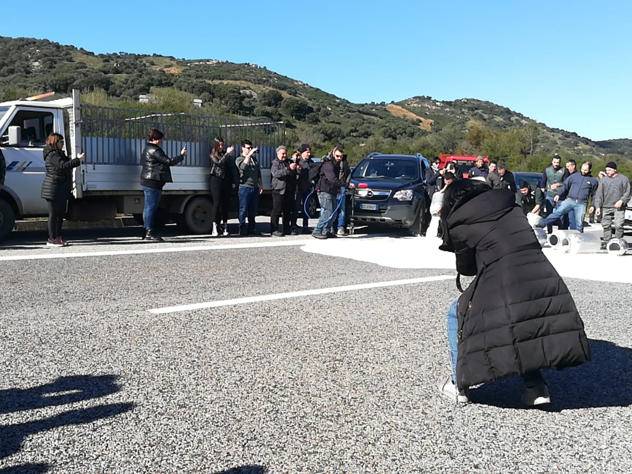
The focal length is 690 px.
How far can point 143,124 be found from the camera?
1258 cm

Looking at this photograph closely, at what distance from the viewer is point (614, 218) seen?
548 inches

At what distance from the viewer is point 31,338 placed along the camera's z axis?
207 inches

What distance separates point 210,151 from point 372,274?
18.5 feet

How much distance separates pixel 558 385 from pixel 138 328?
328cm

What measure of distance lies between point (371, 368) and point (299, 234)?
940 cm

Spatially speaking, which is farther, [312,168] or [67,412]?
[312,168]

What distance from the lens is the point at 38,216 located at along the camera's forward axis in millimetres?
12242

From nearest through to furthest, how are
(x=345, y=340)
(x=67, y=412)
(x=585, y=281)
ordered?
(x=67, y=412) → (x=345, y=340) → (x=585, y=281)

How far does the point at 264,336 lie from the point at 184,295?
1.83m

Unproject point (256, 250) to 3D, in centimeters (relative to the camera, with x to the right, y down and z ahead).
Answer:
(-96, 22, 1106)

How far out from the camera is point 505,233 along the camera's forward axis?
388 centimetres

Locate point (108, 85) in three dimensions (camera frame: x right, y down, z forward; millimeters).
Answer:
(-17351, -12670, 57082)

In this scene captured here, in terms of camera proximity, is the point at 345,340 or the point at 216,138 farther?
the point at 216,138

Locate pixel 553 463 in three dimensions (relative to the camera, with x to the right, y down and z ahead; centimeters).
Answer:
(117, 112, 340)

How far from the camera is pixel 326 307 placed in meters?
6.82

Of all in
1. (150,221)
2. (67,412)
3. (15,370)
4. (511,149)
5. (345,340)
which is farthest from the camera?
(511,149)

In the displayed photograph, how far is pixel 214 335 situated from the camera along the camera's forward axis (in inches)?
219

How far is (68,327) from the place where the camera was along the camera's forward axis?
5.62 meters

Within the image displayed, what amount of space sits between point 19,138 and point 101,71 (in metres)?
58.9

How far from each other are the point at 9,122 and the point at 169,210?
3320 mm

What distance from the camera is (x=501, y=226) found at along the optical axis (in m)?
3.89
